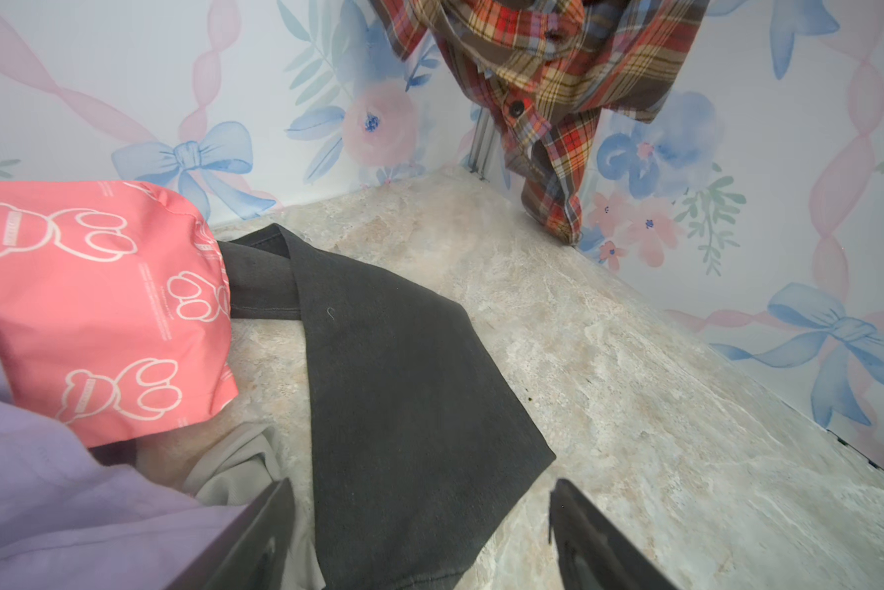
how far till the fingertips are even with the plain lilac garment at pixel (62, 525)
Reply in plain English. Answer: Only counting the approach direction, the plain lilac garment at pixel (62, 525) is forward of the fingertip plane by 5.2 centimeters.
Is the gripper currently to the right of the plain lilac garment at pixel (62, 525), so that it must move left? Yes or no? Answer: yes
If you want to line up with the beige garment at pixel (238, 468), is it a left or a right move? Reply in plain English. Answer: Compared with the jaws, the beige garment at pixel (238, 468) is off to the left.
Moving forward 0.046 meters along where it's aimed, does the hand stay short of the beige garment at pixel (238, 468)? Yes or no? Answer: yes
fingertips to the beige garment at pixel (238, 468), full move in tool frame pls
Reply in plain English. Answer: Using the gripper's own axes, the move from the fingertips to the beige garment at pixel (238, 468) is 12.4 centimeters left, 10.9 centimeters down and 9.8 centimeters forward.
